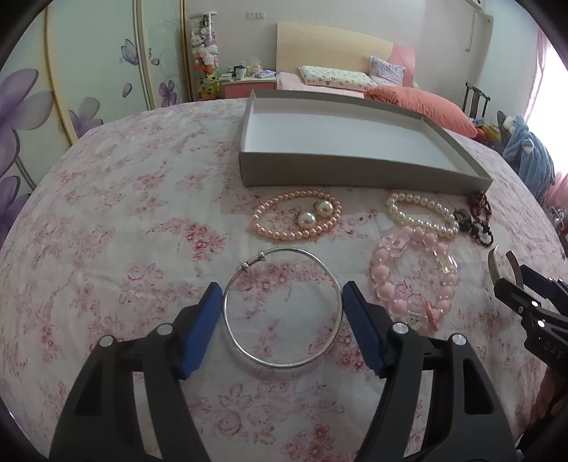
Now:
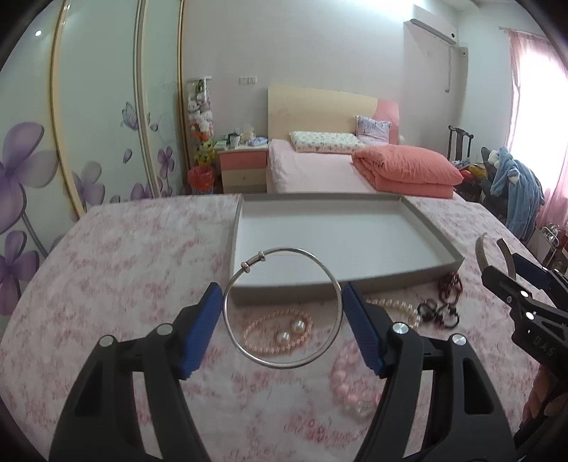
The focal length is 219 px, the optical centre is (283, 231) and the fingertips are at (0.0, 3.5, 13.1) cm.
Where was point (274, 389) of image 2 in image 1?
[295, 287]
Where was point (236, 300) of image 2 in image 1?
[245, 180]
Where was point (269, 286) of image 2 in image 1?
[286, 155]
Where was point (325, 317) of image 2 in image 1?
[355, 204]
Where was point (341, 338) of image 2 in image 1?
[376, 230]
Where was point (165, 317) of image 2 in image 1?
[156, 204]
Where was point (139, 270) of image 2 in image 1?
[132, 167]
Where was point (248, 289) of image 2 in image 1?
[259, 159]
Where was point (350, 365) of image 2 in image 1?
[391, 260]
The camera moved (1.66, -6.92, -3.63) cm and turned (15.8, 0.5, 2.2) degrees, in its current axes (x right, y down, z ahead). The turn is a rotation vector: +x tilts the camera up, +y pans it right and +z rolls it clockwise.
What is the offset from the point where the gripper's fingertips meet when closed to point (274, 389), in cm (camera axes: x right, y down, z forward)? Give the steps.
Same point in image 1: (295, 287)
Lens distortion: too large to triangulate
Estimated depth ≈ 15.7 cm
Right of the camera ≈ -0.8 cm
Down from the camera ≈ 14.0 cm
Offset = (right, down, depth) - fingertips = (-0.8, 14.0, 15.7) - (0.0, 3.5, 13.1) = (-0.8, 10.5, 2.6) cm
Between the fingers? no
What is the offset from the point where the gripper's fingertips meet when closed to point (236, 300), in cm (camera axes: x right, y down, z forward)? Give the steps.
Same point in image 1: (245, 180)
Lens distortion: too large to triangulate
Estimated depth ≈ 22.5 cm
Right of the camera ≈ -5.1 cm
Down from the camera ≈ 7.5 cm
Offset = (right, down, depth) - fingertips = (-5.1, 7.5, 22.5) - (0.0, 3.5, 13.1) = (-5.1, 4.0, 9.4) cm
Between the fingers? no
